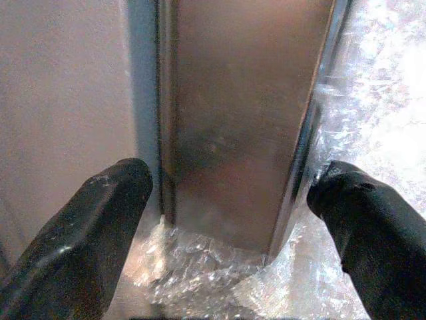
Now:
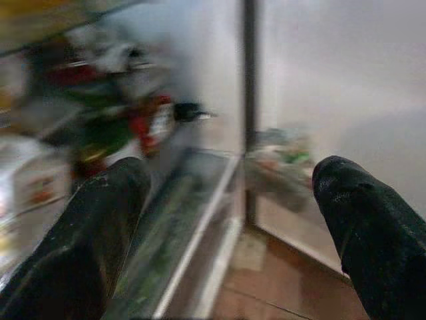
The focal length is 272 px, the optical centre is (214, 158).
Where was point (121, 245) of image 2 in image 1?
on the gripper
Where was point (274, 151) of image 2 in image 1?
hidden
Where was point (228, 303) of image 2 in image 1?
out of view
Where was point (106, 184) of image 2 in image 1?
on the gripper
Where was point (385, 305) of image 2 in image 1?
on the gripper
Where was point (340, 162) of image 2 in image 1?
on the gripper
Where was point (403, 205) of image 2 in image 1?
on the gripper
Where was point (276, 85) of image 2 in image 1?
hidden
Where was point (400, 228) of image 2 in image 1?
on the gripper
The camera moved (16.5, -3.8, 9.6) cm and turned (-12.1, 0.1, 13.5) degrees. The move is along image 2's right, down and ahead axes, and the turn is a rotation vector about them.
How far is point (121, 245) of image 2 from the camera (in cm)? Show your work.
Match in image 1: it moves with the camera, so can't triangulate
Depth by eye ≈ 7.6 cm
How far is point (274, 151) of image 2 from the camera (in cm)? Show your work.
Match in image 1: hidden, so can't triangulate
Depth by eye ≈ 49.5 cm
